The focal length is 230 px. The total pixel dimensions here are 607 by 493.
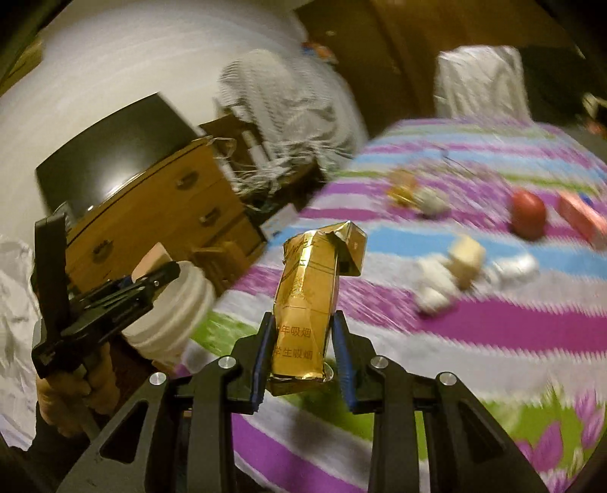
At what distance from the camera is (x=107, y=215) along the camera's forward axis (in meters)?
0.592

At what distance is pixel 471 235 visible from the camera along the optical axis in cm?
26.6

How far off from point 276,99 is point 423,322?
146.9 centimetres

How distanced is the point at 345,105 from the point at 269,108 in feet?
2.408

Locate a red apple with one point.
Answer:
(527, 220)

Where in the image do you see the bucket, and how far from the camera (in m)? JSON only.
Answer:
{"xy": [175, 315], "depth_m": 0.375}

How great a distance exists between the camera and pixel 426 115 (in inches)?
57.95

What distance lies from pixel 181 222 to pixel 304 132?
90.0 centimetres

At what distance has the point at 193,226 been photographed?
0.858 meters

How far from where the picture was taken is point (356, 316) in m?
0.243

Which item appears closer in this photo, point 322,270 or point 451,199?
point 322,270

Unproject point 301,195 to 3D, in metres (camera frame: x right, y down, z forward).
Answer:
(-0.007, -0.343, 1.227)

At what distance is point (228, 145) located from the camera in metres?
1.275

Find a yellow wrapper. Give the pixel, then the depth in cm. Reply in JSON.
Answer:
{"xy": [402, 190], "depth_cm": 37.5}

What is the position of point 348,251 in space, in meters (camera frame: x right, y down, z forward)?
(0.025, -0.004, 0.127)

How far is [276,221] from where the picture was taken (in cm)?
115.4

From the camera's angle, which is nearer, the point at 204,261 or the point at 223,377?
the point at 223,377

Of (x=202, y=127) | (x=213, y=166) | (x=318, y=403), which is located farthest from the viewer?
(x=202, y=127)

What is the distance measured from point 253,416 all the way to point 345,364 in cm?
17.5

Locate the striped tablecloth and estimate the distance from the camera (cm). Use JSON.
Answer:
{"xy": [474, 322], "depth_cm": 17.3}

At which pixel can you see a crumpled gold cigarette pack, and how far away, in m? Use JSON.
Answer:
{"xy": [311, 303], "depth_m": 0.108}

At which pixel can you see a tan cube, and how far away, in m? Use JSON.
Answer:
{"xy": [467, 254], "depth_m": 0.196}

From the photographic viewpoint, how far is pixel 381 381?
0.065 meters
